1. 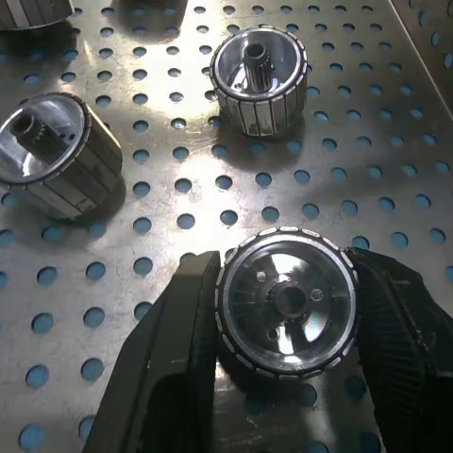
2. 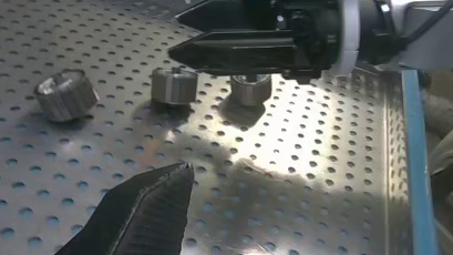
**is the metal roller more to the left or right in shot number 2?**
Left

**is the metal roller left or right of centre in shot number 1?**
Left

